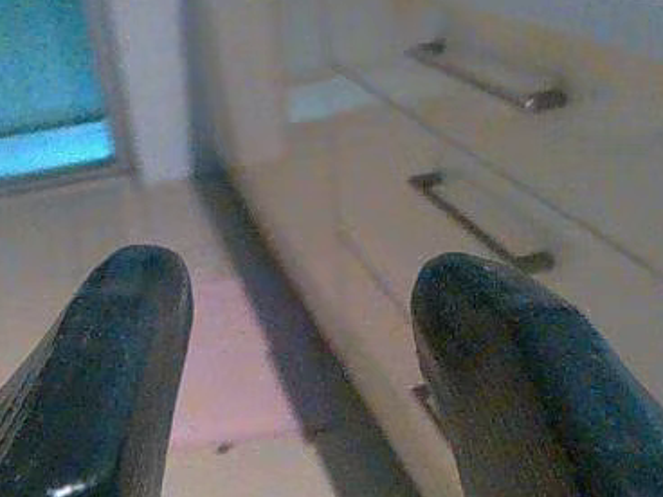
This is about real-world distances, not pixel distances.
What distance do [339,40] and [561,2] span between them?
45.9cm

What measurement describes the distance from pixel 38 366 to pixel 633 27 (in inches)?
16.54

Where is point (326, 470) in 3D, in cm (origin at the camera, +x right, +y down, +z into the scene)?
(-0.9, 31.9, 108.0)

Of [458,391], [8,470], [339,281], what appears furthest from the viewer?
[339,281]

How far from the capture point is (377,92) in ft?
2.74

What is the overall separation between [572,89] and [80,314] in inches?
18.56

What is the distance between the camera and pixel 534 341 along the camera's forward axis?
0.08 metres

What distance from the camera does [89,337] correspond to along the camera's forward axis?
7.1 centimetres

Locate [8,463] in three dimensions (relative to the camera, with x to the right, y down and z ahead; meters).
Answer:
(-0.027, 0.018, 0.059)

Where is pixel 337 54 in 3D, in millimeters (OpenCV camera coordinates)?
(7, -243, 913)

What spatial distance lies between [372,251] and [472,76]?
40.8 centimetres

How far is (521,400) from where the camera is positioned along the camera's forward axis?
7.4 cm

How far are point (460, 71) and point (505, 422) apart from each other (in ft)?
1.81

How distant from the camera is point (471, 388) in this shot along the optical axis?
0.286 feet

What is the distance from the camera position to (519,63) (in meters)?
0.54

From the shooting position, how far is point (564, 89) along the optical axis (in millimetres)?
501

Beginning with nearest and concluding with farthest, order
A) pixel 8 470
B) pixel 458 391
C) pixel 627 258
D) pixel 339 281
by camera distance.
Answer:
pixel 8 470 → pixel 458 391 → pixel 627 258 → pixel 339 281

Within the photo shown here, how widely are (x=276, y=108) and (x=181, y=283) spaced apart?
1191mm

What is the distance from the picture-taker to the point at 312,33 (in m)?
0.98

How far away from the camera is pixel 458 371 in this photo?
0.09 meters

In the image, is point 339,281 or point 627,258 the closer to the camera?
point 627,258

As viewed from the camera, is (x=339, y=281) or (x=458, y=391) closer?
(x=458, y=391)
